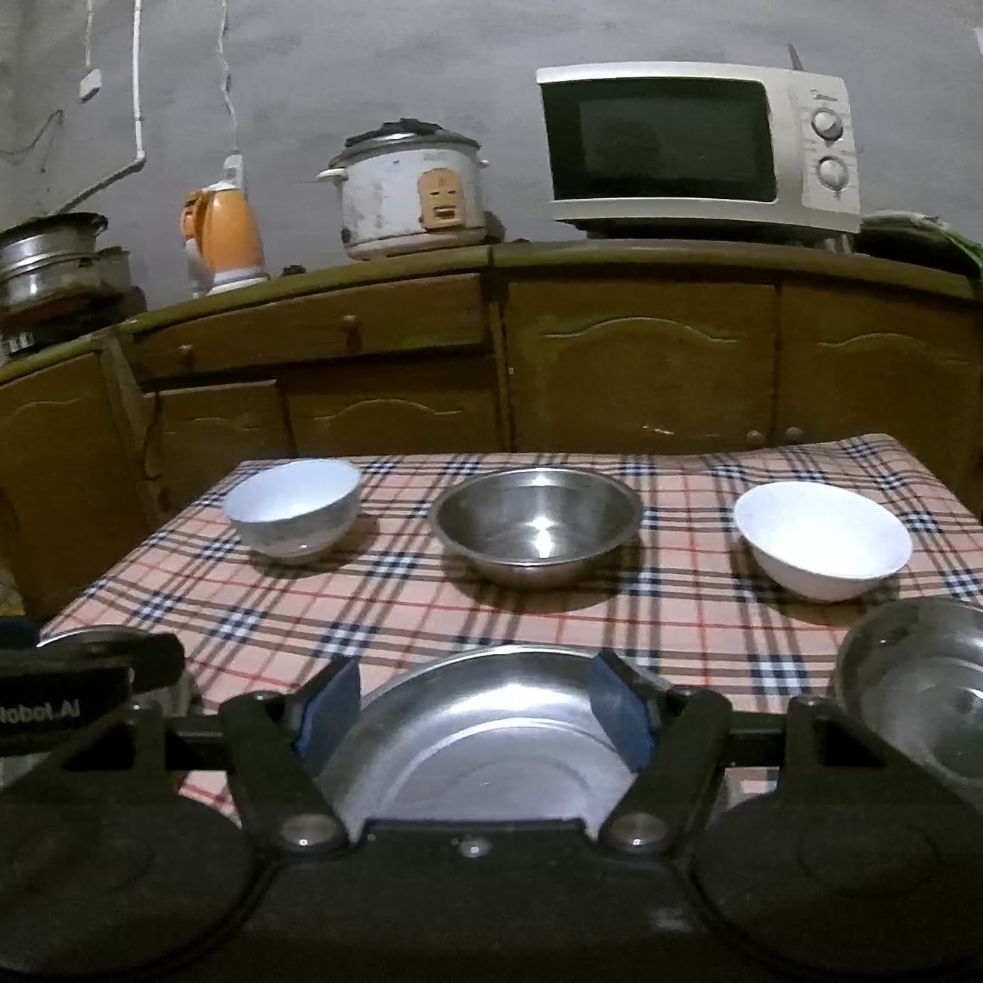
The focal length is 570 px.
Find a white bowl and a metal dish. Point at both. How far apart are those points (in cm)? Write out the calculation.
White bowl: pixel (275, 523), depth: about 43.8 cm
Metal dish: pixel (523, 527), depth: about 50.0 cm
Offset in the image plane: about 20.5 cm
Depth offset = 50.0 - 43.8 = 6.2 cm
Total distance = sqrt(offset in the image plane^2 + depth offset^2) = sqrt(20.5^2 + 6.2^2) = 21.4 cm
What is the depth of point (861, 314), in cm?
58.0
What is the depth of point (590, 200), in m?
0.696
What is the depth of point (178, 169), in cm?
122.2
